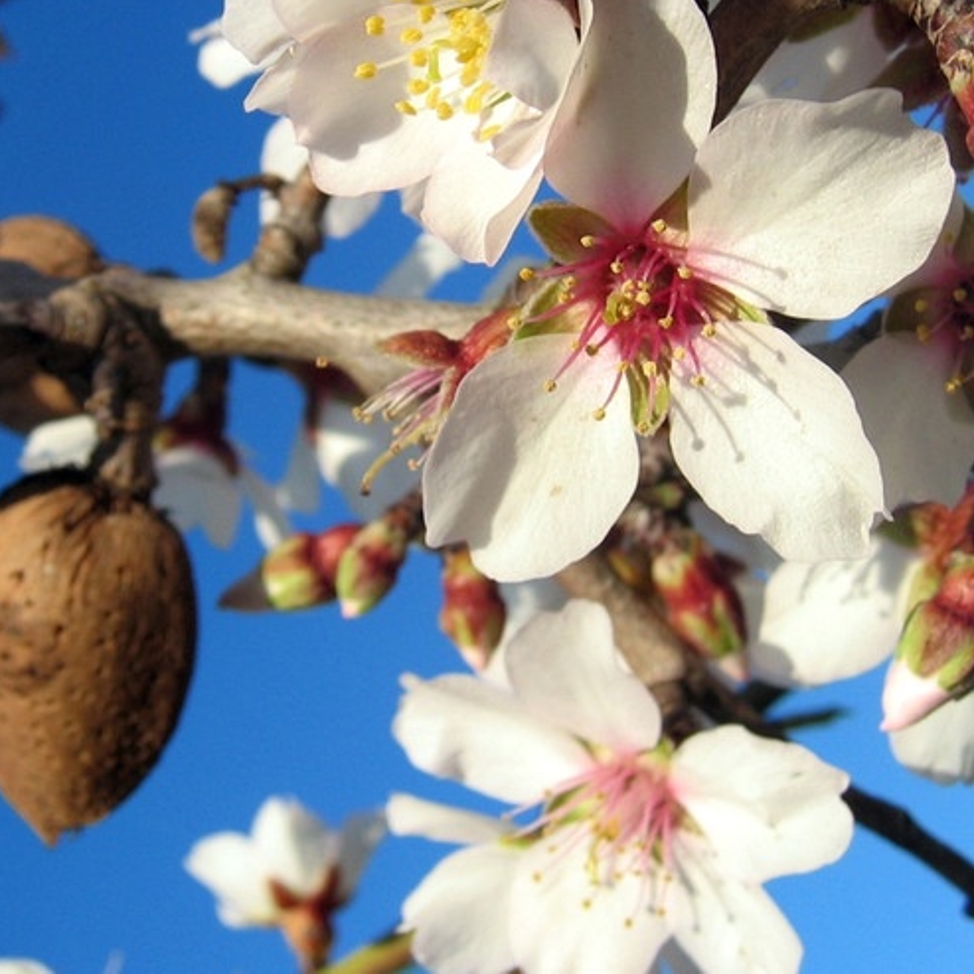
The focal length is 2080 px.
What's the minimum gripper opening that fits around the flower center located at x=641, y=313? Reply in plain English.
Just about 1.3 cm.
